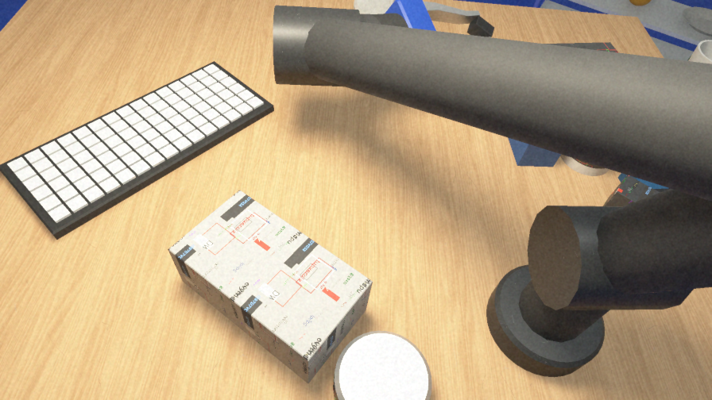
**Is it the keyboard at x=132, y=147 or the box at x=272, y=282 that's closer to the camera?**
The box

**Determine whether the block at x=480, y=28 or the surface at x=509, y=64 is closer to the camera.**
The surface at x=509, y=64

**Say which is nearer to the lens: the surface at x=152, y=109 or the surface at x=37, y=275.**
The surface at x=37, y=275

